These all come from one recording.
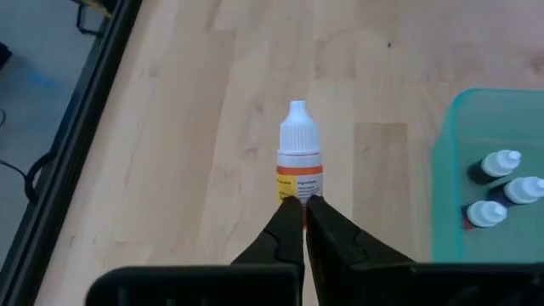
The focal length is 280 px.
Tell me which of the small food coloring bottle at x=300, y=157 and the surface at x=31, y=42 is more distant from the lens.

the surface at x=31, y=42

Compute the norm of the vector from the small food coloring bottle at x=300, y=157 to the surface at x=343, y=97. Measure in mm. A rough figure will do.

193mm

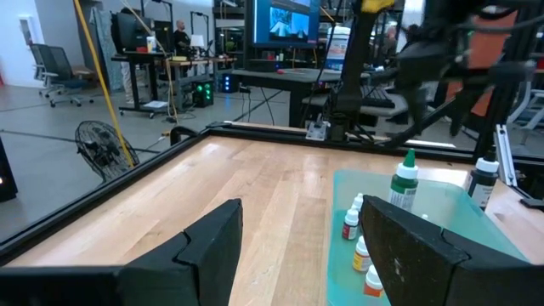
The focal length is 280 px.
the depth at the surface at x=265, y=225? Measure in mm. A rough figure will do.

407mm

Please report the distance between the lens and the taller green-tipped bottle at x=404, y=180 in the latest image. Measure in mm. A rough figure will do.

376mm

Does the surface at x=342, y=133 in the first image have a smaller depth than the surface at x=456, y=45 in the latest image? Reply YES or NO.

YES

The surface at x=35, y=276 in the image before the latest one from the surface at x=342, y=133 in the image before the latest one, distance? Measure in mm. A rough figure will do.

335mm

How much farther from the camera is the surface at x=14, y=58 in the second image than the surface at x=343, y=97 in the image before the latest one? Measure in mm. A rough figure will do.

4111mm

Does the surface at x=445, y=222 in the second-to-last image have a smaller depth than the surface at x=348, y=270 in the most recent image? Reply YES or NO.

YES

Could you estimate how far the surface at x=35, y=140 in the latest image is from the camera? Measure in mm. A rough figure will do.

3200mm

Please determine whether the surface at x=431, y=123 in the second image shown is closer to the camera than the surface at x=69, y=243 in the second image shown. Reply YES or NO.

NO

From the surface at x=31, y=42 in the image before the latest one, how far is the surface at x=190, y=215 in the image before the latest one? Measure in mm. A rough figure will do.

2285mm

